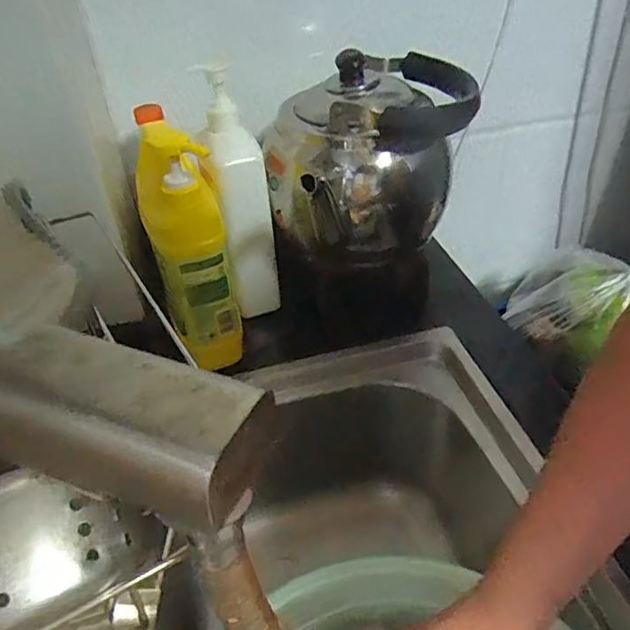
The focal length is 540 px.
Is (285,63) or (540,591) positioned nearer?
(540,591)

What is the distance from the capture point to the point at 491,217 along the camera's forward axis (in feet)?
2.914

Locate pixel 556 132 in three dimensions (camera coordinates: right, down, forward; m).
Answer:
(0.364, -0.275, 0.811)

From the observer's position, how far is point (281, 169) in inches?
22.04

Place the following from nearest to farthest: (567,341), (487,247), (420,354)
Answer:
(420,354)
(567,341)
(487,247)

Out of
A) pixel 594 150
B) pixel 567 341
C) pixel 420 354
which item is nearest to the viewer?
pixel 420 354

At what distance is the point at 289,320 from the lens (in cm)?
62.4

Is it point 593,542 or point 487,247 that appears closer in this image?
point 593,542

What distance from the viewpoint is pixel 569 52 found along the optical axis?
0.742 m

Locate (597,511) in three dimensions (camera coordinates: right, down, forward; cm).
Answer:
(16.2, 11.2, 30.7)

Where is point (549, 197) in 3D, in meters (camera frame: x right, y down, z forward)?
(0.386, -0.194, 0.887)

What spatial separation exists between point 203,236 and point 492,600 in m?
0.339

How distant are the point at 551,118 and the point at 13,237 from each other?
2.484 feet

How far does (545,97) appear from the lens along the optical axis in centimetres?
77.3

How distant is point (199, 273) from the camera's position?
0.482 metres

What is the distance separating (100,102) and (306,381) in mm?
380

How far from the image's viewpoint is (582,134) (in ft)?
2.620

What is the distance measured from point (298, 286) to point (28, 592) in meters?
0.482

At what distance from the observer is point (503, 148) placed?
80.5 cm

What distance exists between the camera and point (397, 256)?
0.595 m

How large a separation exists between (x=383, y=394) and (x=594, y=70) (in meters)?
0.554

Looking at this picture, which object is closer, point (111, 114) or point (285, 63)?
point (111, 114)

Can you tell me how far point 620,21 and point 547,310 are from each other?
375mm
